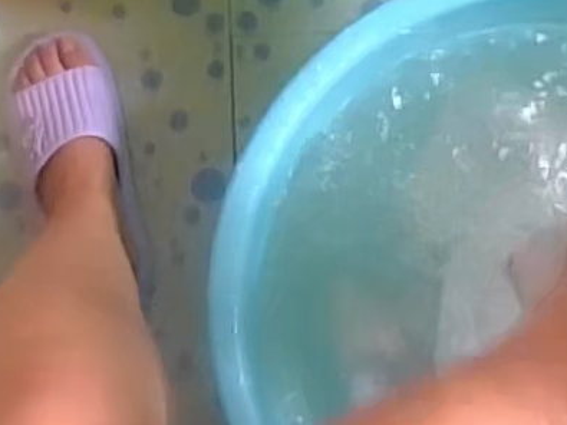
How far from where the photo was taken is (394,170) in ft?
2.145

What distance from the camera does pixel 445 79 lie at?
65.4 cm

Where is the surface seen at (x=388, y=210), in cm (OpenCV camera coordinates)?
(7.4, -0.2, 65.3)

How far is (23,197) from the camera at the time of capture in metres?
0.732

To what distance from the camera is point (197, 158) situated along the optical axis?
0.774 meters

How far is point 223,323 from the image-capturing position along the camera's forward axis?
0.571m

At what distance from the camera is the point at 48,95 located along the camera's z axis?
697 mm

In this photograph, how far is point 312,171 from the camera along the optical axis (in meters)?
0.636

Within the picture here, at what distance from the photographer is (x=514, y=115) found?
66.0 centimetres

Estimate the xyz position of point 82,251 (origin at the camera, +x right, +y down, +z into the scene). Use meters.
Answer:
(-0.142, 0.028, 0.576)

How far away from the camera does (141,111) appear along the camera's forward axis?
75.8 cm
